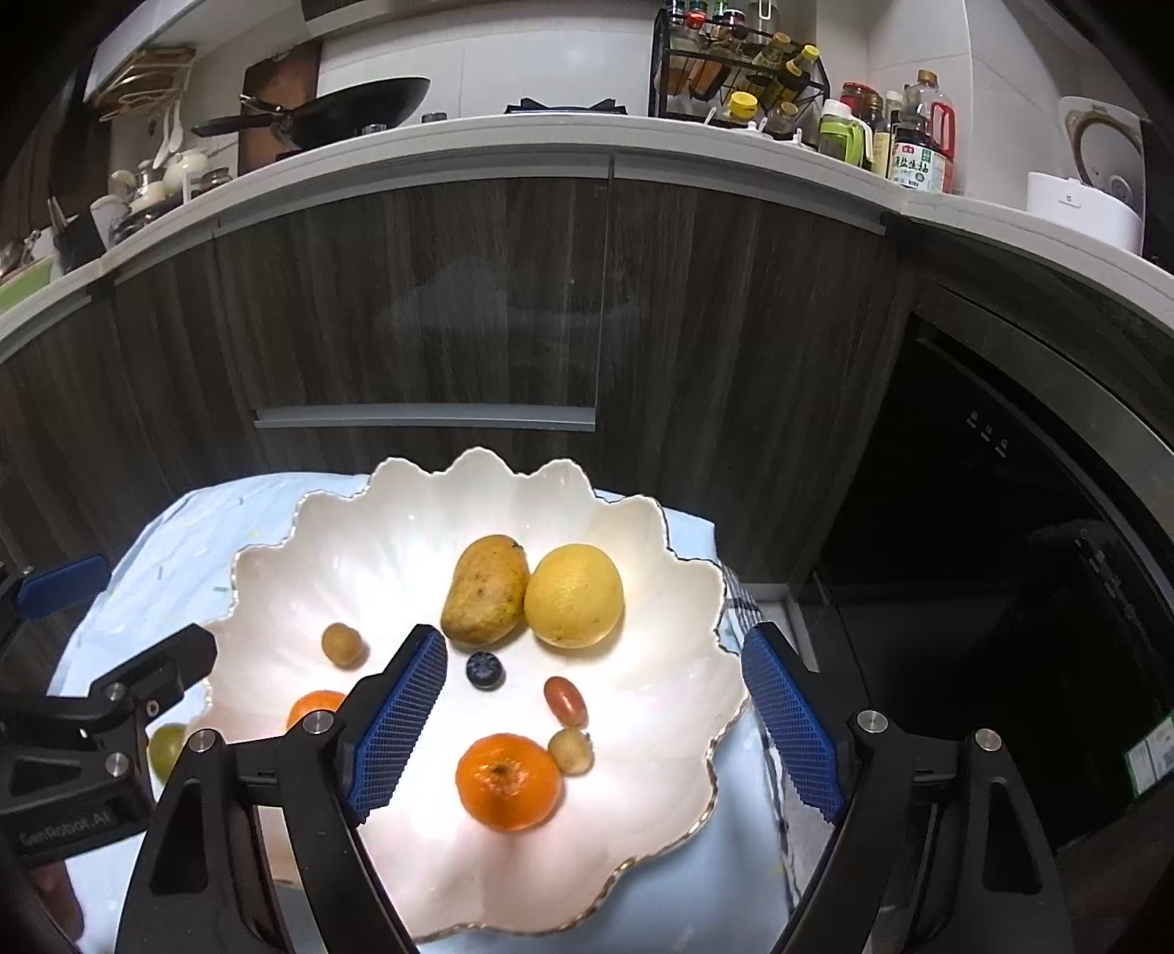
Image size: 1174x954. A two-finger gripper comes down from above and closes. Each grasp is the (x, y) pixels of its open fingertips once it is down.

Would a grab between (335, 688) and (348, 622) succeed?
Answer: Yes

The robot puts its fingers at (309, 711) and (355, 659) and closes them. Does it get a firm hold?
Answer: No

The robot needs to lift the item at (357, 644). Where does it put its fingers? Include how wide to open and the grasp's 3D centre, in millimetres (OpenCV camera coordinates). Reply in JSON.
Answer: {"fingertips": [[317, 673], [377, 633]], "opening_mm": 48, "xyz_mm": [-147, 88, 232]}

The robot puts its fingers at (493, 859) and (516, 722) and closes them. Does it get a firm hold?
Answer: Yes

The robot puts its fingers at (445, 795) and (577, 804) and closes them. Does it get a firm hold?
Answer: Yes

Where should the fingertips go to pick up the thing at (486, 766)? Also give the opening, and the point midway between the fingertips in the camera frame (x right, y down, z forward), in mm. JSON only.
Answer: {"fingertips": [[484, 715], [544, 867]], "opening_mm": 84, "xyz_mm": [-39, 131, 179]}

